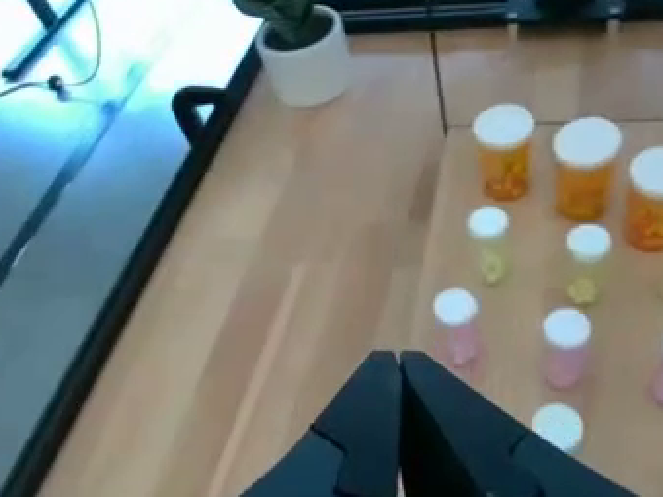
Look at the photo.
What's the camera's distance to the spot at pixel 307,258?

About 595 millimetres from the camera.

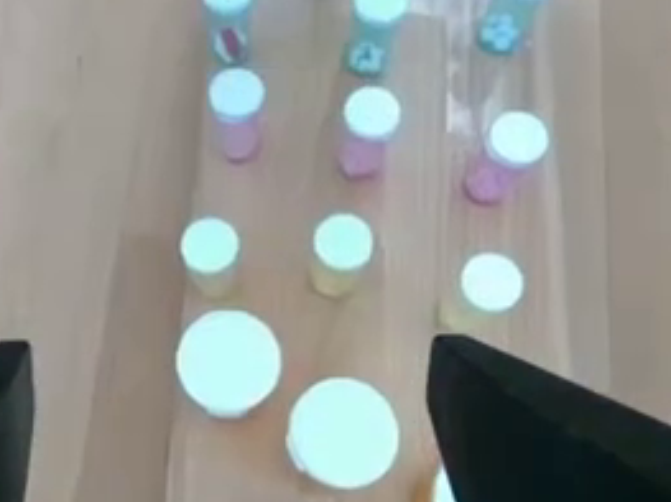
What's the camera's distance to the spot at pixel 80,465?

About 447 millimetres from the camera.

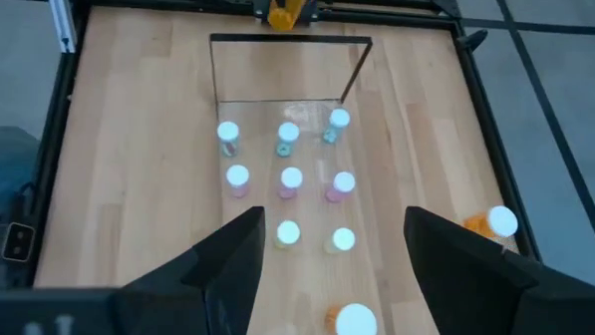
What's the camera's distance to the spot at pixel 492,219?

About 474 millimetres from the camera.

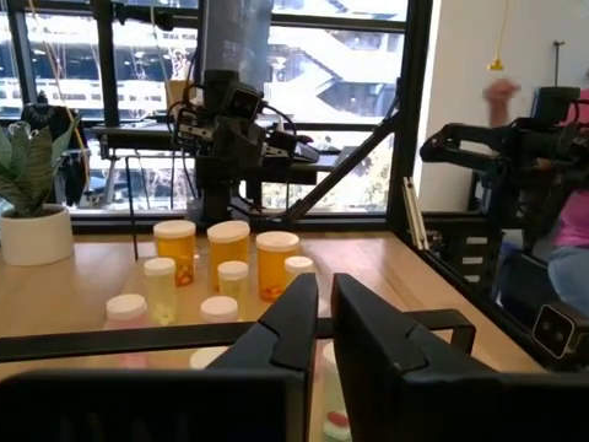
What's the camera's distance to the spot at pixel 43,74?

About 2883 millimetres from the camera.

